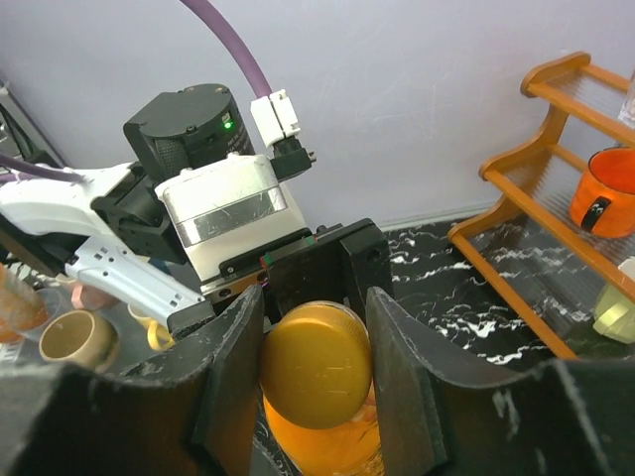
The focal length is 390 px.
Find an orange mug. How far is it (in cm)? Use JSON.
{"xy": [602, 203], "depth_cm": 45.3}
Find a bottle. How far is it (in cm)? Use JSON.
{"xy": [316, 357], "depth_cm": 12.0}
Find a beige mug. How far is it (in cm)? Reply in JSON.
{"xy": [80, 337], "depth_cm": 62.0}
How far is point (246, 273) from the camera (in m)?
0.189
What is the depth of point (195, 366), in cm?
7.4
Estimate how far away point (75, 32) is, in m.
0.505
